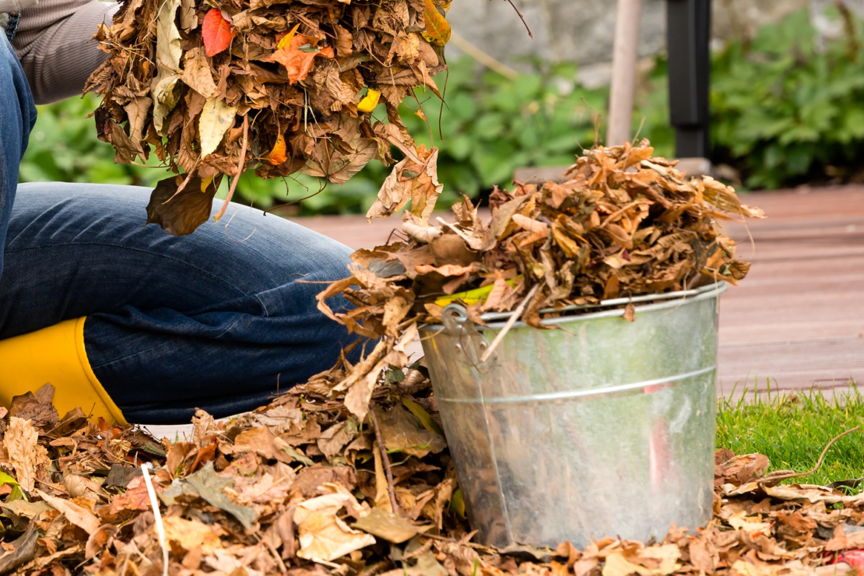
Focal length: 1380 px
The longest side of the pile of dry leaves at (542, 254) is approximately 0.4 meters.
For the galvanized metal bucket at (582, 418), the width is 0.3 meters.
The real-world length of the bucket rim comes to approximately 0.3 meters.
In the real world, the longest dimension of the twig at (238, 168) is about 0.1 meters.
